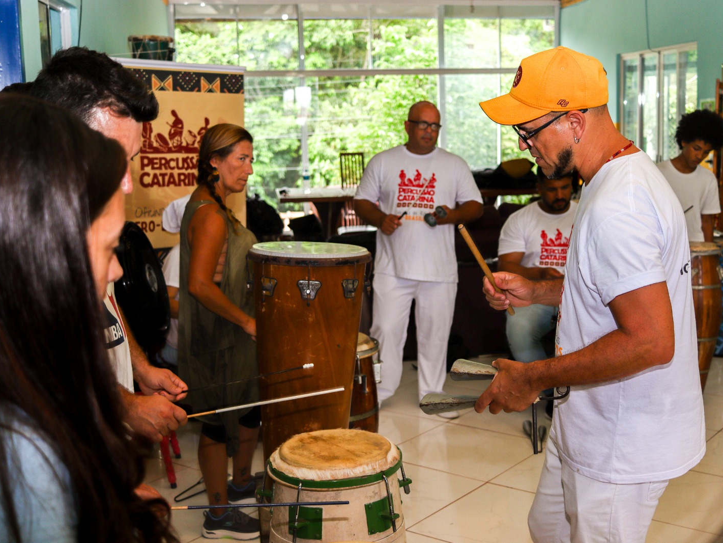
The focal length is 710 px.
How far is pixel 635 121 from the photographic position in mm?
9860

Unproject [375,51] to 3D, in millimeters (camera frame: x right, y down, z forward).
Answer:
(219, -3369, 10913)

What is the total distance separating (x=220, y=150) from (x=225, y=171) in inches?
3.4

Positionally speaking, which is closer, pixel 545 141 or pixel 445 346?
pixel 545 141

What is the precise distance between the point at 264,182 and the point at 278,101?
1242 mm

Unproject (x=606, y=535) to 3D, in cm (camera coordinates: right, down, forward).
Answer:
(55, 59, 160)

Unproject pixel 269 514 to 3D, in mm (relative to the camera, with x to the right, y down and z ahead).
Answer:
(-293, 773, 2270)

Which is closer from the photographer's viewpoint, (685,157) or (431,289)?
(431,289)

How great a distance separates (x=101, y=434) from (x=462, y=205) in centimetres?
365

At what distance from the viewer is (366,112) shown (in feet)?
35.8

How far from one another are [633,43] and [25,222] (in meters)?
10.1

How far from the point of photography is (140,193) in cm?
441

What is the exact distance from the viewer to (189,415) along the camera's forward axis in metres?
1.81

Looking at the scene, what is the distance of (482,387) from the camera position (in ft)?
14.8

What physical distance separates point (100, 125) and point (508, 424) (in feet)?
10.0

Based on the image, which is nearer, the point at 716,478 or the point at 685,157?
the point at 716,478

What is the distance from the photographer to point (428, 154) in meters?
4.25

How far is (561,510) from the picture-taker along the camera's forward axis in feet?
5.91

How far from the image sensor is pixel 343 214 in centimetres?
878

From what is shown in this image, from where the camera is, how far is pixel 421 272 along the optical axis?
415 centimetres

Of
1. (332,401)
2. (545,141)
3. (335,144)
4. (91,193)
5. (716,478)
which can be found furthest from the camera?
(335,144)

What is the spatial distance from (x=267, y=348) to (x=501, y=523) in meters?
1.19

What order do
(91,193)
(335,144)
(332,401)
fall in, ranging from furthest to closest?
(335,144) > (332,401) > (91,193)
